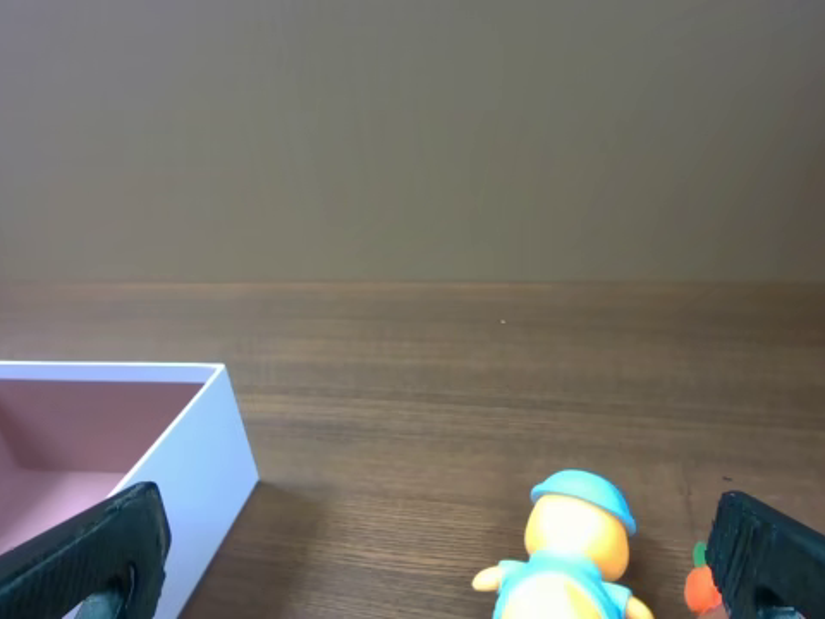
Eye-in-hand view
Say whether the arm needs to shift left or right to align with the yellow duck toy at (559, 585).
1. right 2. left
1.
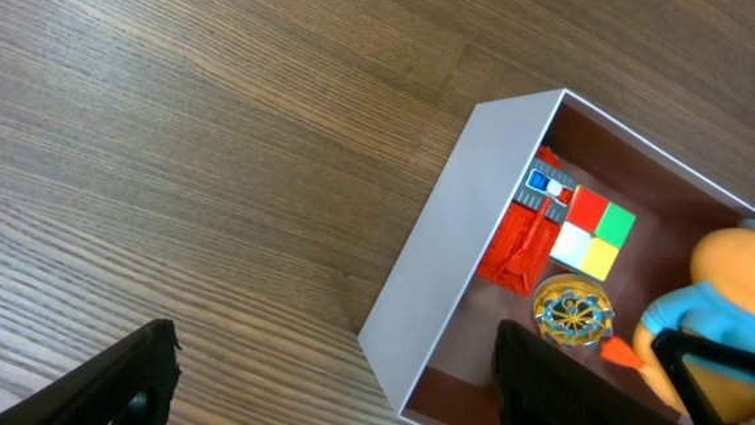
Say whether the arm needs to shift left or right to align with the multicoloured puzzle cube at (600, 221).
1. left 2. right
2.
